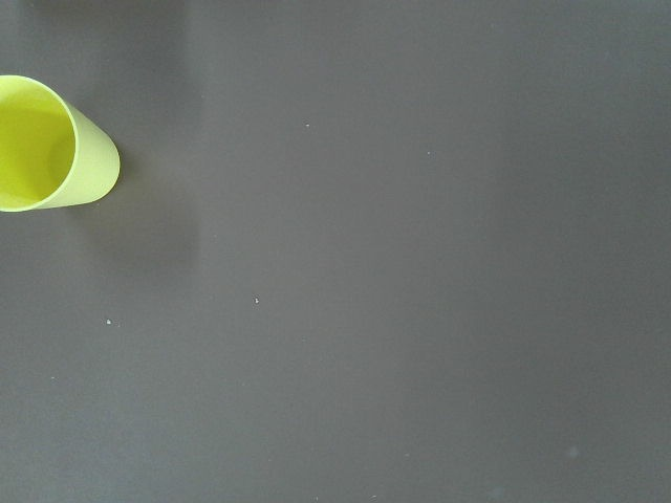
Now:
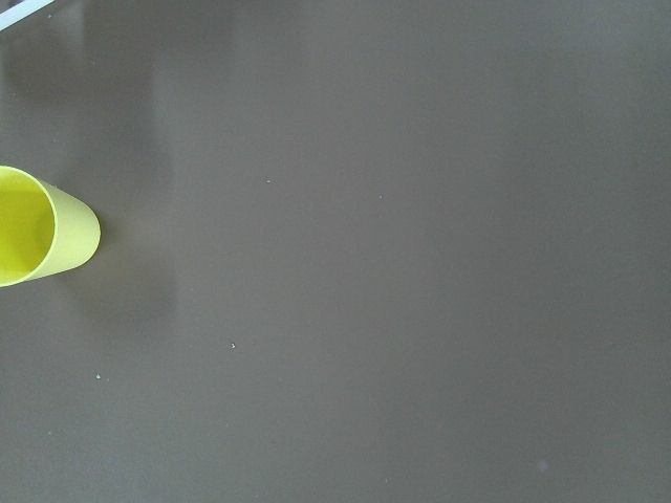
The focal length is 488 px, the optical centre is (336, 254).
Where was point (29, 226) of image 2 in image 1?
[43, 152]
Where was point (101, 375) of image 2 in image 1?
[111, 321]
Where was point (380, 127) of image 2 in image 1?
[434, 75]
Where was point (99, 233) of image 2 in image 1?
[118, 167]
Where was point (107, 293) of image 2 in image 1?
[123, 233]
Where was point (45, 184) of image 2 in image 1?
[69, 106]
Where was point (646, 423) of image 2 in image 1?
out of view
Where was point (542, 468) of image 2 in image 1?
[571, 455]
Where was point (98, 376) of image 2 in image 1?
[108, 321]
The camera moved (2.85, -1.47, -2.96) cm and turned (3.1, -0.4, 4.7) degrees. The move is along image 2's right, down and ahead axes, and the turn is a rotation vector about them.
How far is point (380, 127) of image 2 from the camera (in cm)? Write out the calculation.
Same point in image 1: (434, 75)
Lens distortion: small
With the camera's turn undone = (434, 75) rotated by (-3.1, 0.4, -4.7) degrees = (422, 97)
Shift in x = 422 − 380 = 42 px
Pixels from centre = 422 − 336 = 86 px
Depth = (focal length × move right − pixels from centre × move ahead) ÷ shift = (488 × 2.85 − 86 × (-2.96)) ÷ 42 = (1390.8 − (-254.56)) ÷ 42 = 1645.36 ÷ 42 = 39.2 cm
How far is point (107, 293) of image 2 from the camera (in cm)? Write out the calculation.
Same point in image 1: (123, 233)
Lens distortion: small
With the camera's turn undone = (123, 233) rotated by (-3.1, 0.4, -4.7) degrees = (127, 277)
Shift in x = 127 − 107 = 20 px
Pixels from centre = 127 − 336 = -209 px
Depth = (focal length × move right − pixels from centre × move ahead) ÷ shift = (488 × 2.85 − (-209) × (-2.96)) ÷ 20 = (1390.8 − 618.64) ÷ 20 = 772.16 ÷ 20 = 38.6 cm
